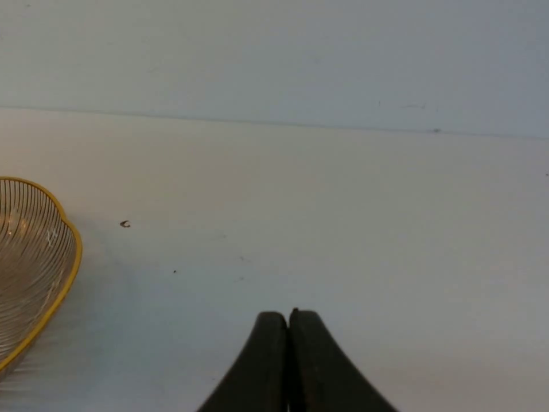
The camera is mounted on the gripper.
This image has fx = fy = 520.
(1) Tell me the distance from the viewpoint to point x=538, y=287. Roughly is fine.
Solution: 40 centimeters
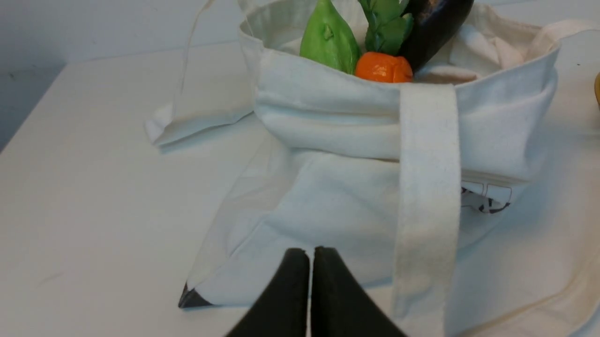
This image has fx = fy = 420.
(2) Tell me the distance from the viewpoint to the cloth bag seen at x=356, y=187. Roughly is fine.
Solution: 21 centimeters
